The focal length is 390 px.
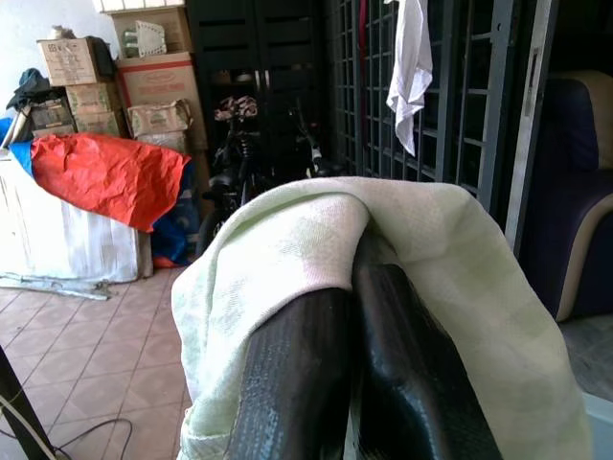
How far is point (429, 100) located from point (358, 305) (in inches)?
52.08

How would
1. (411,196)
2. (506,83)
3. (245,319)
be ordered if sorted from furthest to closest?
(506,83) → (411,196) → (245,319)

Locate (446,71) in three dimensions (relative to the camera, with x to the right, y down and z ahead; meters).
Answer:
(0.395, -0.437, 1.093)

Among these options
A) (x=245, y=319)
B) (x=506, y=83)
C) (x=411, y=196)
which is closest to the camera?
(x=245, y=319)

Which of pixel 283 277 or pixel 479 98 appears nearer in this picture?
pixel 283 277

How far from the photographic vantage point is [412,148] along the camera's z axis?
1351 mm

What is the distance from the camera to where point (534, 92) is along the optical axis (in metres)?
0.984

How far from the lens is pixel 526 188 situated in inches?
42.09

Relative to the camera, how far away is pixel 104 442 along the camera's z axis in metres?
1.047

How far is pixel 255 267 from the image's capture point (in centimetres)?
7.8

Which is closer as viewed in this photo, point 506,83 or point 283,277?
point 283,277

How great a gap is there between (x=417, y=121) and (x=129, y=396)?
4.213ft

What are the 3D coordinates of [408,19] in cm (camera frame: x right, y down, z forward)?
(28.5, -58.1, 108.7)

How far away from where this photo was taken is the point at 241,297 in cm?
7.4

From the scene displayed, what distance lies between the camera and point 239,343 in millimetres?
70

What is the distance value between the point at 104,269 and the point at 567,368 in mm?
2000

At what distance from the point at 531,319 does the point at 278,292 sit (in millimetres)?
85

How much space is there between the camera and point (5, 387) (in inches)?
35.59

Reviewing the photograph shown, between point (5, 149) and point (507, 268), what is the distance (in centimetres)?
228.3

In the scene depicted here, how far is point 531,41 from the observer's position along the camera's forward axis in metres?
0.959

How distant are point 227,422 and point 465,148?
1194 millimetres

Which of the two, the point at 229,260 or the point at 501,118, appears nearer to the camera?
the point at 229,260

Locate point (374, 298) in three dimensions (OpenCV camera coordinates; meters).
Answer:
(0.012, 0.013, 0.067)
